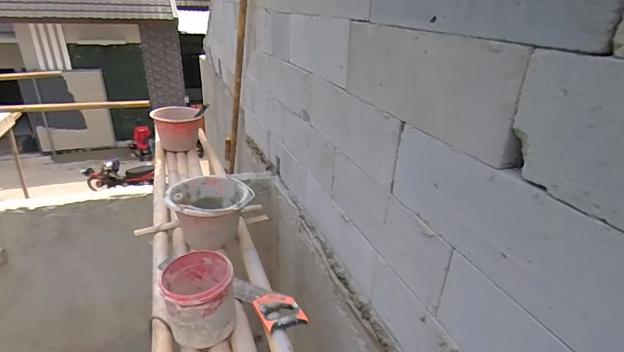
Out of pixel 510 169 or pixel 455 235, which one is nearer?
pixel 510 169

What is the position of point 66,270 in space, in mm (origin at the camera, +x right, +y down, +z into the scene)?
(-1177, 451, 1772)

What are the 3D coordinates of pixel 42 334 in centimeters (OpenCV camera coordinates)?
(-133.2, 78.0, 182.9)

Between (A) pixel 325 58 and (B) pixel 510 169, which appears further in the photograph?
(A) pixel 325 58

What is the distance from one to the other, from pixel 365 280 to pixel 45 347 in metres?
1.75

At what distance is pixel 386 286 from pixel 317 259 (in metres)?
0.42

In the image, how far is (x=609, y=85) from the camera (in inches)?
17.58

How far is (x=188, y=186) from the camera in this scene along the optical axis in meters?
1.40

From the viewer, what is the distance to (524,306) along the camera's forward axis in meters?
0.60

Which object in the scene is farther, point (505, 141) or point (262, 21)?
point (262, 21)

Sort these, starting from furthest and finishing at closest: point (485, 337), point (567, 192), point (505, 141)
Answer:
point (485, 337) → point (505, 141) → point (567, 192)

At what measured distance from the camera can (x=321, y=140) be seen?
1326 mm

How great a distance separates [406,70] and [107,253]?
1702mm

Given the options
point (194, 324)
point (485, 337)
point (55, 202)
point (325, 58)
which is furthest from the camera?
point (55, 202)

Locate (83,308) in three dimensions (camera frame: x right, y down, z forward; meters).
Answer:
(-1.164, 0.674, 1.881)

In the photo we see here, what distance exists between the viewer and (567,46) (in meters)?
0.49

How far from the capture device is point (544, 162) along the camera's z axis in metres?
0.54

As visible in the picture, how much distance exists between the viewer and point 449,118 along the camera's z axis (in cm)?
71.4

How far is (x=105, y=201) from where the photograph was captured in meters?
1.72

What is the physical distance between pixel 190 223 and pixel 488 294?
0.95 metres

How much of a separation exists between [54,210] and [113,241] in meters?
0.30

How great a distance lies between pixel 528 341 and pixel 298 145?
1.14 metres

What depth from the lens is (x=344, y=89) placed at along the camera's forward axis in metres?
1.11
